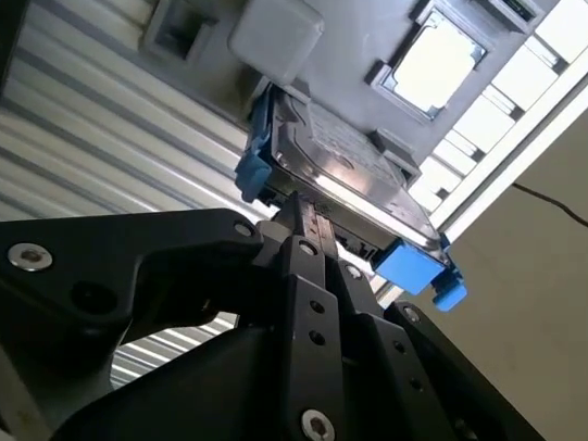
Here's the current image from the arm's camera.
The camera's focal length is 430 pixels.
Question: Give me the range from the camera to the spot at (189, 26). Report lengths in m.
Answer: 0.272

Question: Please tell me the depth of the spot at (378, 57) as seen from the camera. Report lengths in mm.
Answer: 290

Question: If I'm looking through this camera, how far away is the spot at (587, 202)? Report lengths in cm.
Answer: 128.2

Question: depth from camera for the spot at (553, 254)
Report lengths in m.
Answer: 1.391

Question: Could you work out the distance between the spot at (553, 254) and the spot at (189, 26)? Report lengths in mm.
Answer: 1459

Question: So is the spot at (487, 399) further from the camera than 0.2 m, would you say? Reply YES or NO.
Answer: NO.

